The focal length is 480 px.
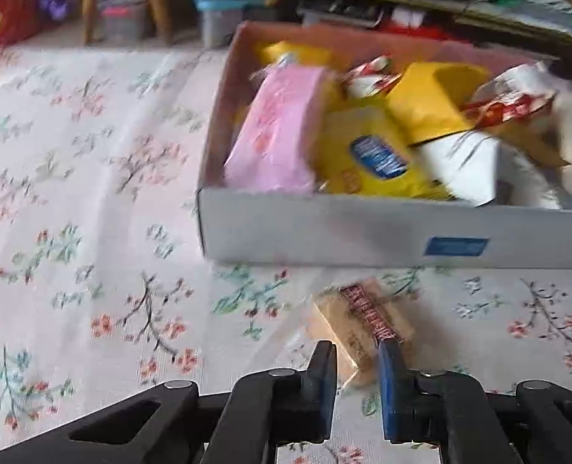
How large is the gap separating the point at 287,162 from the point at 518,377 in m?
0.14

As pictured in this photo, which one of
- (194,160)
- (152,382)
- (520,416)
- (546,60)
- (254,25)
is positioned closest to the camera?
(520,416)

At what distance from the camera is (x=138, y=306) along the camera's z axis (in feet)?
0.72

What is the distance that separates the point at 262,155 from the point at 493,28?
0.98 metres

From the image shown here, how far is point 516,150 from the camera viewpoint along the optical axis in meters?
0.23

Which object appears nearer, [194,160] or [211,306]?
[211,306]

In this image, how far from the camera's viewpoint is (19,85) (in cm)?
34.9

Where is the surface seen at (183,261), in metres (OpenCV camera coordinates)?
(-0.052, 0.015, 0.238)

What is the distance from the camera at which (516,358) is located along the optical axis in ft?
0.66

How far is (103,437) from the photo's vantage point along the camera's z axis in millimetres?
80

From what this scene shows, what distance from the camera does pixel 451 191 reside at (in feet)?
0.75

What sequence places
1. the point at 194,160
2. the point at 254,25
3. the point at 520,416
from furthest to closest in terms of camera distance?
the point at 254,25, the point at 194,160, the point at 520,416

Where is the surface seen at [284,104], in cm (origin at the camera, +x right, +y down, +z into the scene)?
(-0.2, -6.1, 22.5)

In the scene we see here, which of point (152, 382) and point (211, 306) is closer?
point (152, 382)

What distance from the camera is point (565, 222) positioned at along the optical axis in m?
0.21

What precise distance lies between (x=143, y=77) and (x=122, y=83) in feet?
0.06

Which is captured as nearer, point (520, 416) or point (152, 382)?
point (520, 416)

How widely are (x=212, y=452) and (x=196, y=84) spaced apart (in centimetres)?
32.5

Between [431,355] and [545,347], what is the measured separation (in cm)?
6.2

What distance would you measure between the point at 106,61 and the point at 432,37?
2.767 ft

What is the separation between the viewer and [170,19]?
3.439ft

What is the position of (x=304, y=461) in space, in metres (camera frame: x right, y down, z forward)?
(0.005, 0.089, 0.171)

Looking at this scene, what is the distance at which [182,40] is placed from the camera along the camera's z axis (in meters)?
1.09
